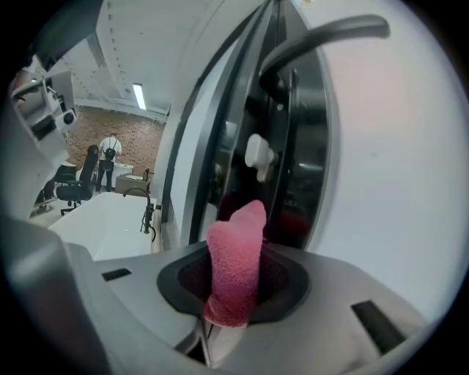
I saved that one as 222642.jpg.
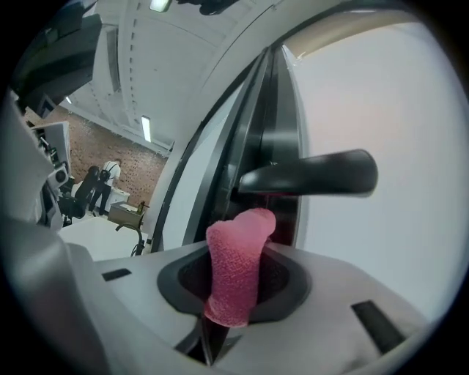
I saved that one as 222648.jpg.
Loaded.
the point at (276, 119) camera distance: 0.19 m
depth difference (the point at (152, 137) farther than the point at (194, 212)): 2.48 m
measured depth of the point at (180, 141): 2.43 m
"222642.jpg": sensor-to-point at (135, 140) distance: 2.37 m
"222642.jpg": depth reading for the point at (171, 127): 2.01 m
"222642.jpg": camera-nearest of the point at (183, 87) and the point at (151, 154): The point at (183, 87)
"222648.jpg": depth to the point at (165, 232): 1.06 m
